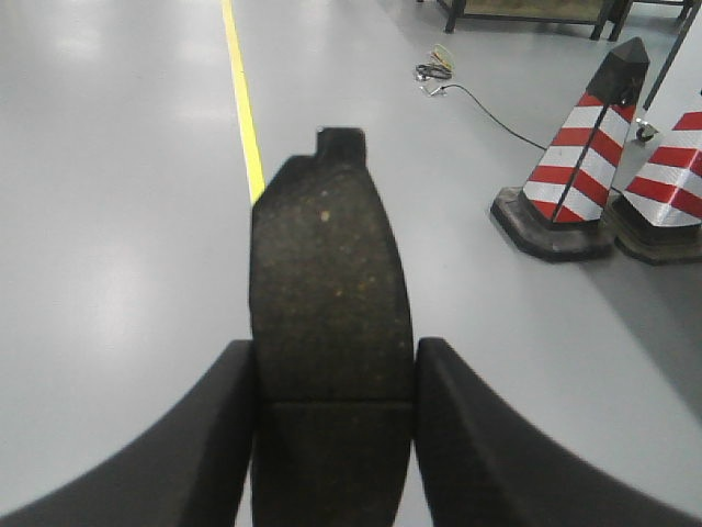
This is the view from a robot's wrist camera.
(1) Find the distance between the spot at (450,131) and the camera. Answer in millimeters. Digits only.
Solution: 2528
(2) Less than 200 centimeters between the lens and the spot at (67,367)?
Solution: Yes.
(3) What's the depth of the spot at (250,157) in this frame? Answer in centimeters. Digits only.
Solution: 213.6
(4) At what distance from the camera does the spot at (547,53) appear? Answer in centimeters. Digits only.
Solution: 351.4
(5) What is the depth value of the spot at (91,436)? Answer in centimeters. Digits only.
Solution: 118.5
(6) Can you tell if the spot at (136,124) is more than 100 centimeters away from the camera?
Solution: Yes.
